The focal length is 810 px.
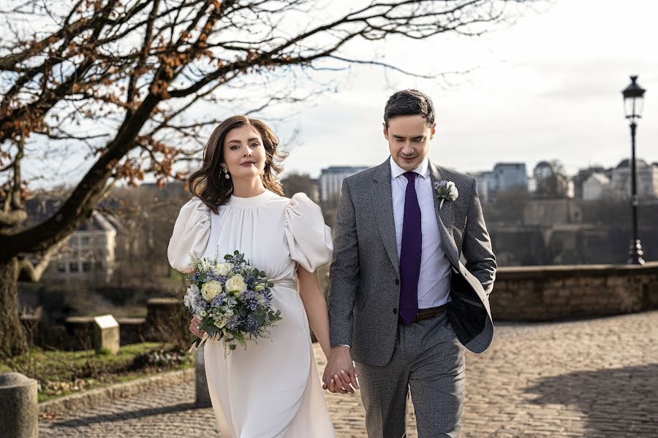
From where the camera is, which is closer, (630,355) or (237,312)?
(237,312)

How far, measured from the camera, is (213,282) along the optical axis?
3371mm

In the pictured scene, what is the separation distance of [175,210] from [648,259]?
52.5 metres

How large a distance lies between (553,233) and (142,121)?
197 feet

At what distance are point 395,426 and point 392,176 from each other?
46.4 inches

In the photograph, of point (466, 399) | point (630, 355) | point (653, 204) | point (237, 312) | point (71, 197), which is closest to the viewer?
point (237, 312)

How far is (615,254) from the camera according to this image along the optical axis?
2638 inches

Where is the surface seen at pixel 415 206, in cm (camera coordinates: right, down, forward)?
(40, -6, 372)

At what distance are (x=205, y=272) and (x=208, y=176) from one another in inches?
24.9

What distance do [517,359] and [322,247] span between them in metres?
7.39

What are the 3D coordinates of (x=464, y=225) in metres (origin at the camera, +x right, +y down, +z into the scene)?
(0.63, 0.03, 3.79)

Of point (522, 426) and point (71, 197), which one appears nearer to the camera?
point (522, 426)

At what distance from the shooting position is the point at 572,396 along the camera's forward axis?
7.80 meters

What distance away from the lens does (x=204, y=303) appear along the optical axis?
11.2 feet

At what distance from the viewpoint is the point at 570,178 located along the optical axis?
77.0 m

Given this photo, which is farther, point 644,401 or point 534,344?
point 534,344

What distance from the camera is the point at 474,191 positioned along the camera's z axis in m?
3.86

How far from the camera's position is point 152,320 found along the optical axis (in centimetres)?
1551

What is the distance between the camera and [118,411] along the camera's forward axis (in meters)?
8.05

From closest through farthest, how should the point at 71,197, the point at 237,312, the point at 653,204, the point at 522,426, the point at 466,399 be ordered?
the point at 237,312 → the point at 522,426 → the point at 466,399 → the point at 71,197 → the point at 653,204

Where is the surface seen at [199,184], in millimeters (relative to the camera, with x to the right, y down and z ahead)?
(-638, -171, 3980)

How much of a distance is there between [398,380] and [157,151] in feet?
29.8

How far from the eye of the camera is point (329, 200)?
47125 millimetres
